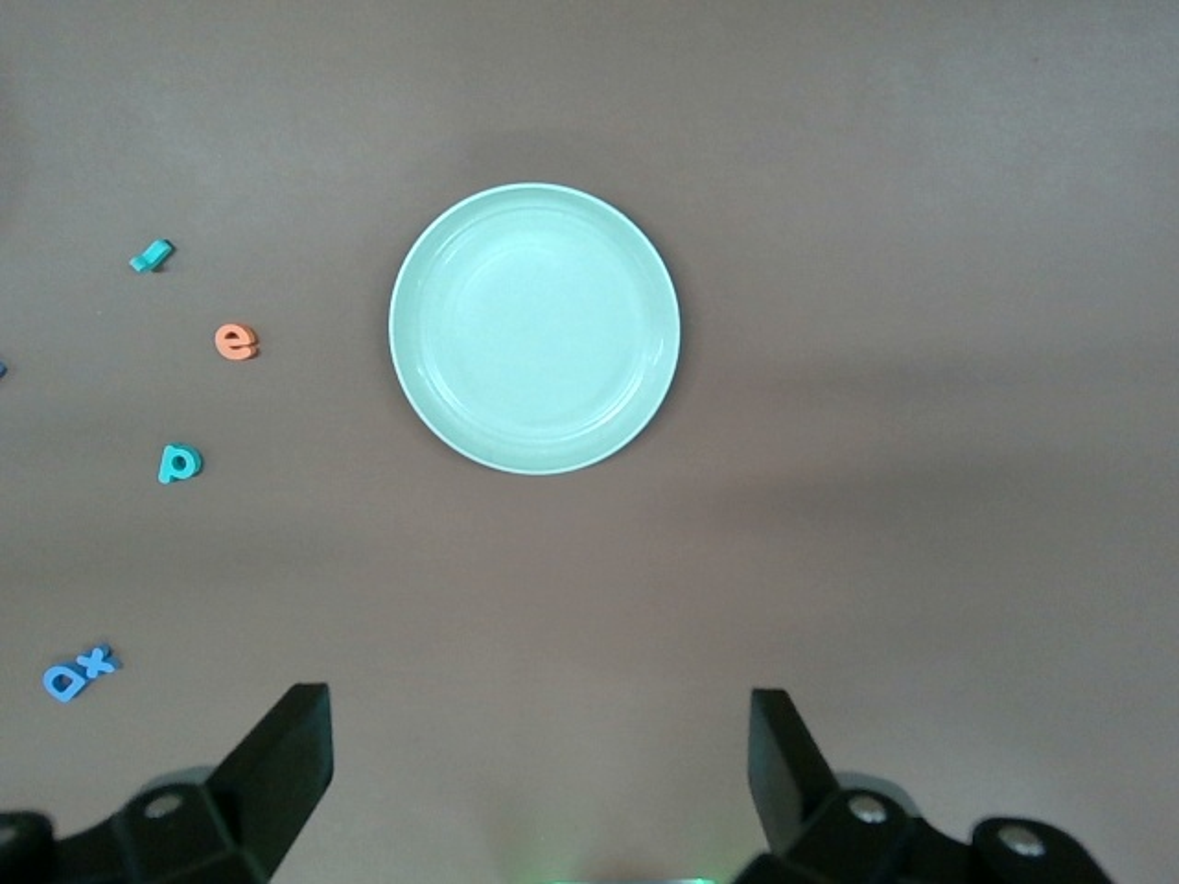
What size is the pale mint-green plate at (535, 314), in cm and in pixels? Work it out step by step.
Physical size ~ 19.8 cm
Edge pixels: (431, 225), (639, 432)
Apparent size = sqrt((639 - 431)**2 + (432 - 225)**2) = 293 px
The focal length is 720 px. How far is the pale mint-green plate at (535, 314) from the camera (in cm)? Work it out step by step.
Distance from the camera = focal length * physical size / apparent size = 720 * 19.8 / 293 = 48.7 cm
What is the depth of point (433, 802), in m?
0.63
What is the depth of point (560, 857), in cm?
64.8
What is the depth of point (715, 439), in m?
0.54
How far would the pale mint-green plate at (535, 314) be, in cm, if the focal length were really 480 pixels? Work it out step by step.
Distance from the camera = focal length * physical size / apparent size = 480 * 19.8 / 293 = 32.4 cm
